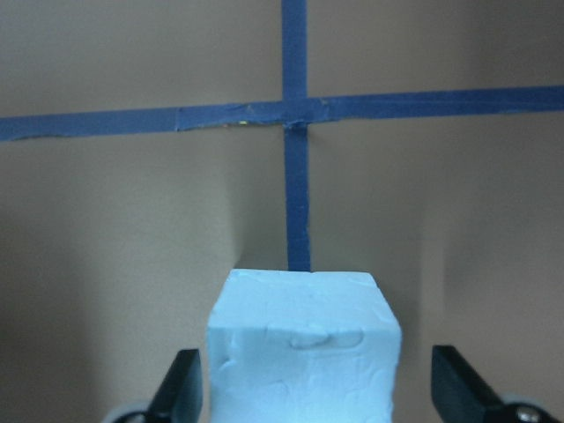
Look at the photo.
* **left-right and up-down from the tool axis to the block:** left by 0.005 m, up by 0.023 m
* **the block distance to camera:** 0.122 m
